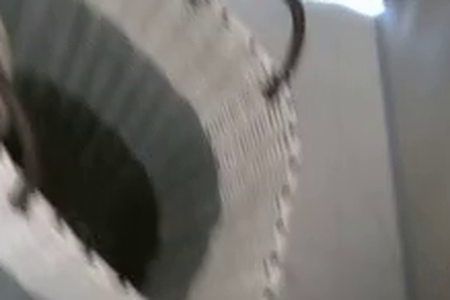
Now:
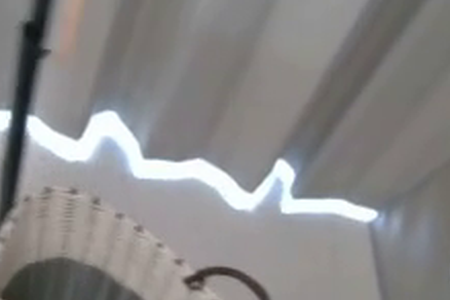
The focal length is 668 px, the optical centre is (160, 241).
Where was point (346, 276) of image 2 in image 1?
[347, 71]
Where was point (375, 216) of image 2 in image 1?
[382, 10]
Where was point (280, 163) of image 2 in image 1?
out of view
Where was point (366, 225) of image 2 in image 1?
[372, 20]
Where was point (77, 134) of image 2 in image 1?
out of view
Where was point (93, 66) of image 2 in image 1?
out of view
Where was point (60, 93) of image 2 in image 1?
out of view
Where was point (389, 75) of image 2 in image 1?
out of view
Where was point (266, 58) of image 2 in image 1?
out of view
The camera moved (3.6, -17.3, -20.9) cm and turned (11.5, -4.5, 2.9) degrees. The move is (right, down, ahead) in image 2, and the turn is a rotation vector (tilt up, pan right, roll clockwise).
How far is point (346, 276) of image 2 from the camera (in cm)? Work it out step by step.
Same point in image 1: (347, 71)
Lens distortion: small
Corrected for the turn = (347, 71) rotated by (-11.5, 4.5, -2.9) degrees = (393, 196)
Disparity in y = 196 - 276 = -80 px
Pixels from centre = 196 - 241 = -45 px
Depth = (focal length * move down - pixels from centre * move ahead) / disparity = (668 * (-17.3) - (-45) * (-20.9)) / (-80) = (-11556.4 - 940.5) / (-80) = -12496.9 / (-80) = 156.2 cm
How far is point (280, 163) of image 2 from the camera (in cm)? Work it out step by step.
Same point in image 1: out of view, so can't triangulate
Depth by eye ≈ 154.7 cm
